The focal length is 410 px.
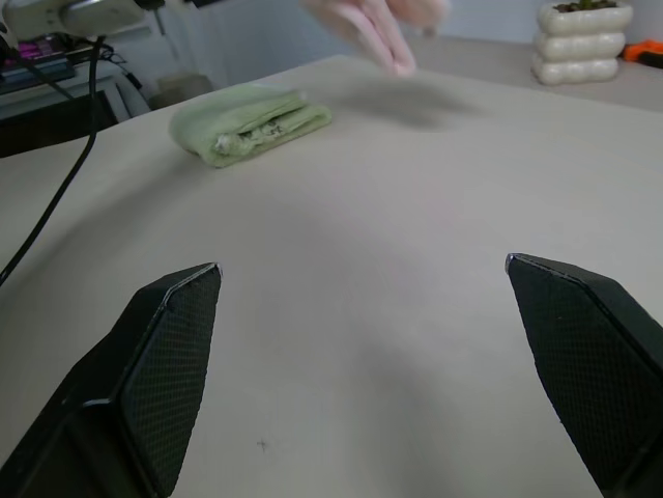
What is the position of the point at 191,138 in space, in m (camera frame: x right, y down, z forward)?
(-0.146, -0.117, 0.435)

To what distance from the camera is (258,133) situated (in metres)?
0.44

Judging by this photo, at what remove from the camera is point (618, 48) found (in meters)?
0.47

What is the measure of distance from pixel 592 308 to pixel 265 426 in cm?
16.0

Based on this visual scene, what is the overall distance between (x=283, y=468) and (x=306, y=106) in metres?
0.39

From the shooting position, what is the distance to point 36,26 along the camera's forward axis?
0.29 metres

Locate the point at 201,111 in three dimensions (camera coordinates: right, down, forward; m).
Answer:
(-0.143, -0.154, 0.461)

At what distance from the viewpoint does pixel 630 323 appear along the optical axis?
0.206 ft

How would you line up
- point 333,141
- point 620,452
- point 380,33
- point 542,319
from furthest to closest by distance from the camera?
1. point 333,141
2. point 380,33
3. point 542,319
4. point 620,452

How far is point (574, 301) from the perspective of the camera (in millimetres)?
73

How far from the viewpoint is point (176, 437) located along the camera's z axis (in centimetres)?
6.9

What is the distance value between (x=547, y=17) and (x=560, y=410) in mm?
553

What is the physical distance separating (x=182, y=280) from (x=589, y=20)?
0.56 m

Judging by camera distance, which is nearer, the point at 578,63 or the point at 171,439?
the point at 171,439

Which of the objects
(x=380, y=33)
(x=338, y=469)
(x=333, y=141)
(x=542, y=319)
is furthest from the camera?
(x=333, y=141)

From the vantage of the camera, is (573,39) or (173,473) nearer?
(173,473)

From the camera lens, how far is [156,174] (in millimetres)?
448

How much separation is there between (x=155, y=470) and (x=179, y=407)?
0.01 metres

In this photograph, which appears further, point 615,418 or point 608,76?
point 608,76

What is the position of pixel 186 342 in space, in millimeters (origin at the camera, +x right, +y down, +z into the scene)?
(-26, 18, 77)

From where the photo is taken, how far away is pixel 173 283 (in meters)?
0.08

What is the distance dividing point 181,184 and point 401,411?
331 mm

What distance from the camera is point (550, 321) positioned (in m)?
0.08
